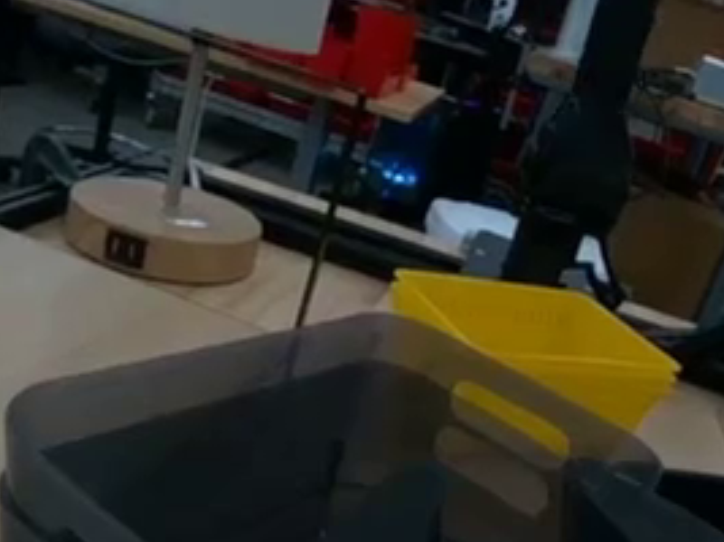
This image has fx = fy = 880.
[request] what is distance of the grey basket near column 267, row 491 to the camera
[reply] 35.7 cm
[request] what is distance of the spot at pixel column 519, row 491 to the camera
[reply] 36.4 cm
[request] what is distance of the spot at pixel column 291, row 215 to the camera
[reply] 81.8 cm
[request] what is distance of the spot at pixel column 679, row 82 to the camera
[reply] 235.5 cm
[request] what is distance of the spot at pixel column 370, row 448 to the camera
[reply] 40.6 cm
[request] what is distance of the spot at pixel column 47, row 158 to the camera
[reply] 77.6 cm
